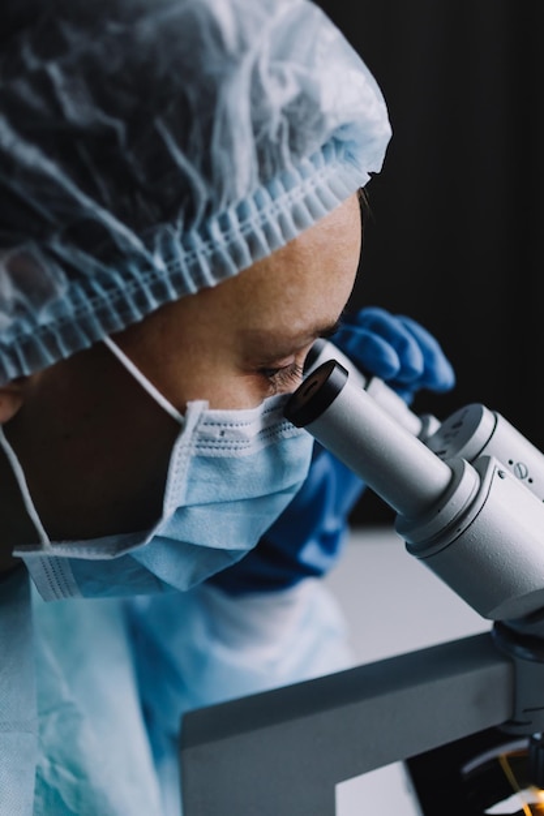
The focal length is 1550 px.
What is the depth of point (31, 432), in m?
0.54
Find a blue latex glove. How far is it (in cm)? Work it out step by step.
Position in the image: (326, 475)
Endpoints: (266, 589), (412, 321)
Apparent size = sqrt((412 - 266)**2 + (589 - 321)**2) = 305 px
Physical size ~ 15.2 cm
Depth = focal length * physical size / apparent size = 1550 * 15.2 / 305 = 77.2 cm
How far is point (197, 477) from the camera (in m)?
0.56
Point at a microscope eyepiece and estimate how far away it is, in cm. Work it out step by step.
Position in the image: (316, 394)
Endpoints: (291, 421), (342, 365)
Apparent size = sqrt((342 - 291)**2 + (421 - 365)**2) = 76 px
Physical size ~ 2.6 cm
Depth = focal length * physical size / apparent size = 1550 * 2.6 / 76 = 53.0 cm
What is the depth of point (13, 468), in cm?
54.0
